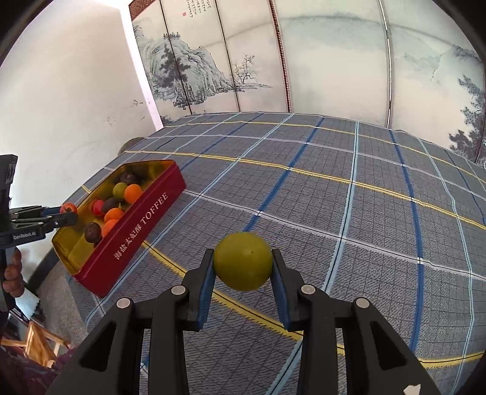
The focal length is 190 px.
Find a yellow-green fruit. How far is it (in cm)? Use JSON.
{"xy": [242, 259], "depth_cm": 10.0}
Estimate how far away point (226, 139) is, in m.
0.445
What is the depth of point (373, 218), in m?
0.189
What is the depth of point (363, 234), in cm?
17.7
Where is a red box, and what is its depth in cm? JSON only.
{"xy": [97, 266], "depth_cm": 16.0}
